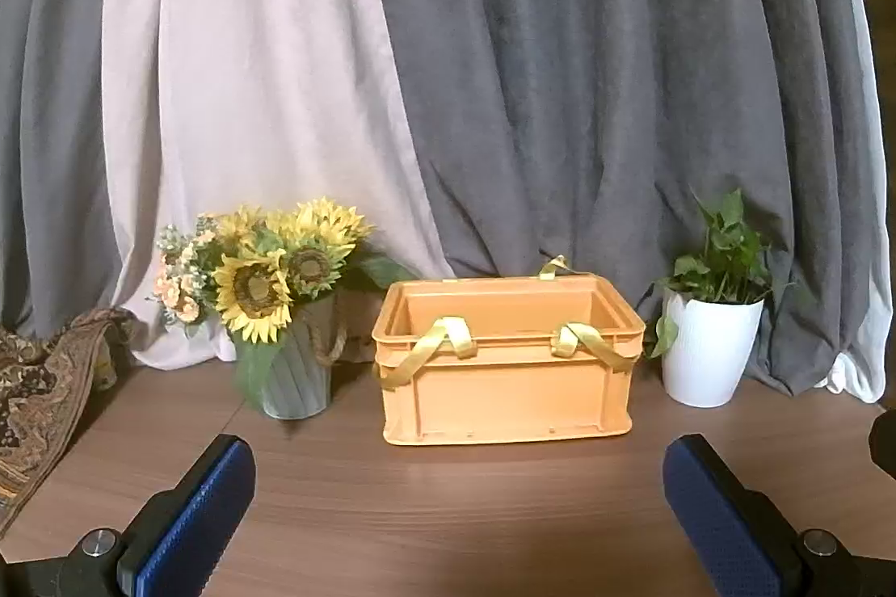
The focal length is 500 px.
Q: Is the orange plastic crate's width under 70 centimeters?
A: Yes.
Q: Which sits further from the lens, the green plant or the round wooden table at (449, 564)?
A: Looks like the green plant.
